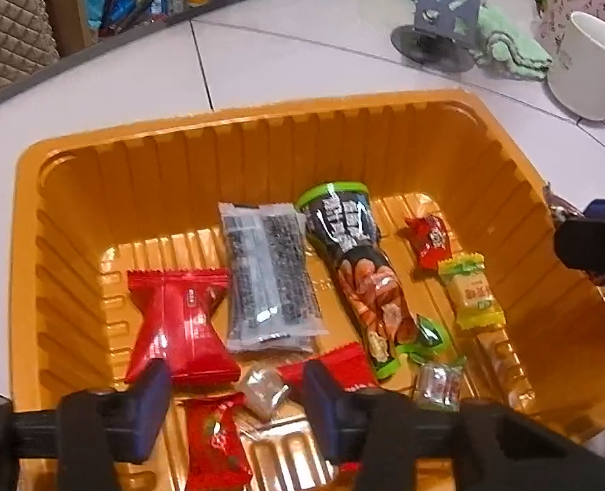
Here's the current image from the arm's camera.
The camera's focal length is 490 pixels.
### Depth-wise, the point at [556, 235] or the point at [96, 299]: which comes first?
That would be the point at [556, 235].

### Roughly how far is the point at [96, 299] from the point at [105, 262] in the actual scene? In millimeters, please.
Best guess: 30 millimeters.

### Please compare the point at [598, 99] and the point at [105, 262] and say which is nearer to the camera.
It's the point at [105, 262].

### Camera distance of the point at [123, 323]? In millimeters, please.
244 millimeters from the camera.

### Need depth of the point at [536, 249] from the camera. In millimeters, please.
253 millimeters.

### How far into the scene is the point at [141, 148], counting from the camera? In millimeters, please.
The point at [141, 148] sits about 241 millimeters away.

